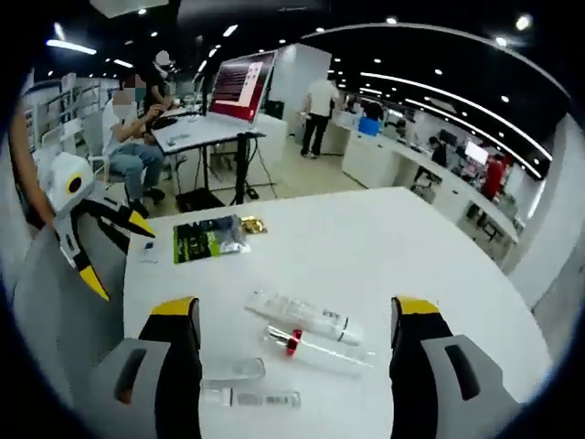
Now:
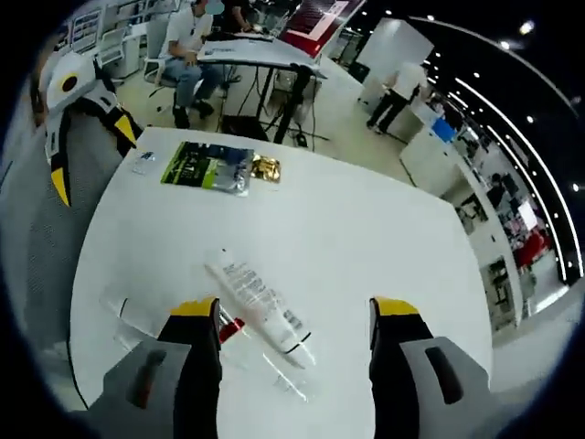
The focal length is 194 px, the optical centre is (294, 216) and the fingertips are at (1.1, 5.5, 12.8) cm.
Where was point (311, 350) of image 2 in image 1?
[355, 330]
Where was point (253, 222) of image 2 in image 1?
[266, 266]
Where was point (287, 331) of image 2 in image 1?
[330, 326]
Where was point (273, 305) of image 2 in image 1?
[313, 311]
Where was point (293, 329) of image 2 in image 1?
[334, 322]
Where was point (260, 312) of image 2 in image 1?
[309, 318]
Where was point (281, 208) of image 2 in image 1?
[280, 249]
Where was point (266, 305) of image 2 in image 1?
[310, 312]
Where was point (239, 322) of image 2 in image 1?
[296, 333]
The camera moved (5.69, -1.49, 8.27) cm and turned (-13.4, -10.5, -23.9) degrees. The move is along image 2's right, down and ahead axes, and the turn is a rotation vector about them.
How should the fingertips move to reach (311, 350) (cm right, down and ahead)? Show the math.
Match in image 1: (355, 330)
Lens distortion: significant, but it mostly cancels in the depth
Without the rotation = (355, 330) rotated by (13.4, 10.5, 23.9) degrees = (345, 301)
Shift in y = 301 − 350 = -49 px
Pixels from centre = 301 − 216 = 85 px
Depth = (focal length × move down − pixels from centre × move ahead) ÷ shift = (194 × (-1.49) − 85 × 8.27) ÷ (-49) = (-289.06 − 702.95) ÷ (-49) = -992.01 ÷ (-49) = 20.2 cm
Right of the camera ≈ 2.2 cm
Down from the camera ≈ 17.1 cm
Offset = (right, down, depth) − fingertips = (2.2, 17.1, 20.2) − (1.1, 5.5, 12.8) = (1.1, 11.6, 7.4) cm
Would the fingertips close on that exact spot? no
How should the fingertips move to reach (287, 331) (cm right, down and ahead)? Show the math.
Match in image 1: (330, 326)
Lens distortion: significant, but it mostly cancels in the depth
Without the rotation = (330, 326) rotated by (13.4, 10.5, 23.9) degrees = (325, 287)
Shift in y = 287 − 331 = -44 px
Pixels from centre = 287 − 216 = 71 px
Depth = (focal length × move down − pixels from centre × move ahead) ÷ shift = (194 × (-1.49) − 71 × 8.27) ÷ (-44) = (-289.06 − 587.17) ÷ (-44) = -876.23 ÷ (-44) = 19.9 cm
Right of the camera ≈ -0.8 cm
Down from the camera ≈ 13.6 cm
Offset = (right, down, depth) − fingertips = (-0.8, 13.6, 19.9) − (1.1, 5.5, 12.8) = (-1.9, 8.1, 7.1) cm
Would the fingertips close on that exact spot? no
